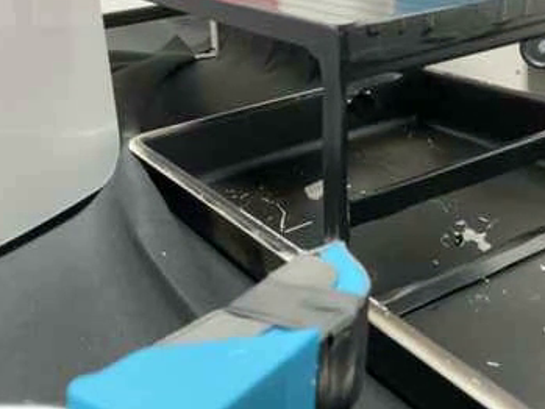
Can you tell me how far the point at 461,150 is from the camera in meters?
0.559

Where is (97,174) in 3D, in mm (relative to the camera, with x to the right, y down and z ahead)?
(-121, -21, 479)

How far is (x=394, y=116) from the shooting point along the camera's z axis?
0.610m

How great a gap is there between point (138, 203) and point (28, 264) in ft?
0.240

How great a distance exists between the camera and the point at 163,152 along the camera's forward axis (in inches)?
19.38

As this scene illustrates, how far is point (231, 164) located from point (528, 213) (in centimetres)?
21.2

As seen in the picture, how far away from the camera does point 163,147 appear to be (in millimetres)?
491

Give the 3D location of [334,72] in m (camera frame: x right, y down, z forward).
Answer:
(0.026, -0.055, 0.287)

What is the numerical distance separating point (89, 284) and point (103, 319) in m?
0.036

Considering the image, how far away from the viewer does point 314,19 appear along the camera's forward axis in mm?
292

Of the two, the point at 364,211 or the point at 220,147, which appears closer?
the point at 364,211

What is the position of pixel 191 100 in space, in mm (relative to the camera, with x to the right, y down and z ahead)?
(-84, -107, 713)

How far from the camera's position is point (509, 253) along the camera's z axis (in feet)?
1.343

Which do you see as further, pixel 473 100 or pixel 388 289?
pixel 473 100

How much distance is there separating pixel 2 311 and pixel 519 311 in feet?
0.887

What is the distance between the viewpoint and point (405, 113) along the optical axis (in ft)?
2.011

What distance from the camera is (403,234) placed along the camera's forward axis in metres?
0.441

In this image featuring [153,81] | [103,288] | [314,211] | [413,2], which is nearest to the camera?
[413,2]

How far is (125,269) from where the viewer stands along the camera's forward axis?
0.395 meters

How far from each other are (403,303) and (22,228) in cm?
24.0

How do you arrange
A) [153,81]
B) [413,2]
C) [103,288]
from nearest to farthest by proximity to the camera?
1. [413,2]
2. [103,288]
3. [153,81]

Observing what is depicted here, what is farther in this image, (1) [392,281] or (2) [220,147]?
(2) [220,147]

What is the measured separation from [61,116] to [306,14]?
0.675 ft
